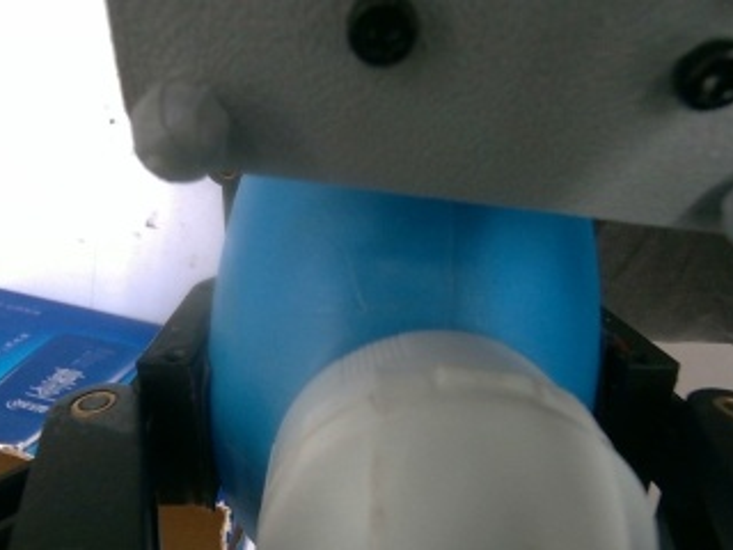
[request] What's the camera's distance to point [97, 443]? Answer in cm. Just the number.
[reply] 6
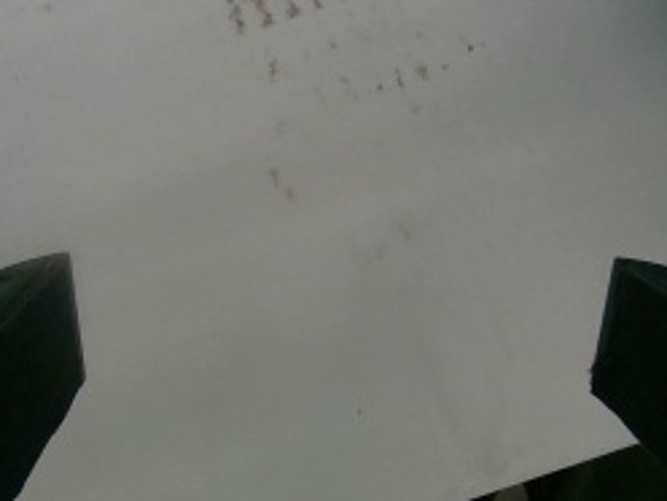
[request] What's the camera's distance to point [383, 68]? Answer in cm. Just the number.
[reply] 25
